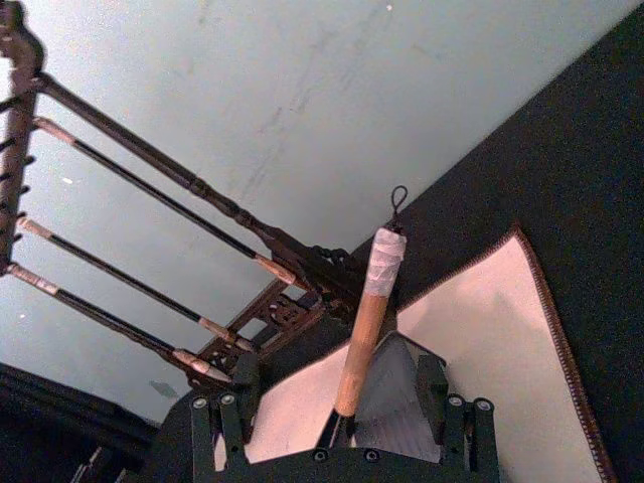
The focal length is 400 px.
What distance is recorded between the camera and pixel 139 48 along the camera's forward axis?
0.401 meters

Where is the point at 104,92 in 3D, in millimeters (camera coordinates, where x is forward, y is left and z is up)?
(439, 241, 168)

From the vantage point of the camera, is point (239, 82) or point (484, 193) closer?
point (484, 193)

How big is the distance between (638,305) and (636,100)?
0.153m

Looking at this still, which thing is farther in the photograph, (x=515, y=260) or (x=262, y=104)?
(x=262, y=104)

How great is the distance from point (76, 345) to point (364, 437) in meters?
0.826

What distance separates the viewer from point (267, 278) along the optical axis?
602mm

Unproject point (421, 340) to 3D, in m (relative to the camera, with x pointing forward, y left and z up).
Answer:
(0.310, -0.079, -0.077)

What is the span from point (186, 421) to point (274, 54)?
68.7 centimetres

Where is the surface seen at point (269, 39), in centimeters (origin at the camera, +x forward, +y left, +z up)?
(37.6, 4.8, 19.3)

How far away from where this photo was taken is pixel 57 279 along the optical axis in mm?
689

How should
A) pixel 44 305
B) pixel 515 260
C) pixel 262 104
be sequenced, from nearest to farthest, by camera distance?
pixel 515 260, pixel 262 104, pixel 44 305

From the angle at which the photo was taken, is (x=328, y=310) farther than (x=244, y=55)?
No

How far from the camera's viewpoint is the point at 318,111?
415 millimetres

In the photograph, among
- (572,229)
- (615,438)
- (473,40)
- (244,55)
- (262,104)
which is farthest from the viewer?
(262,104)

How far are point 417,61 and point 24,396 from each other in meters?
1.121

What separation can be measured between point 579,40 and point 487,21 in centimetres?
7.9

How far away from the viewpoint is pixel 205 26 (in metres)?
0.377

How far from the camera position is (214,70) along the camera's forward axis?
40.4cm

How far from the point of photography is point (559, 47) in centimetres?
34.2

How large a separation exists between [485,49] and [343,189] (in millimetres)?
203

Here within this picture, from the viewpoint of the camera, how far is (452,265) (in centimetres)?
33.4

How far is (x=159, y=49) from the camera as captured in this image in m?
0.399
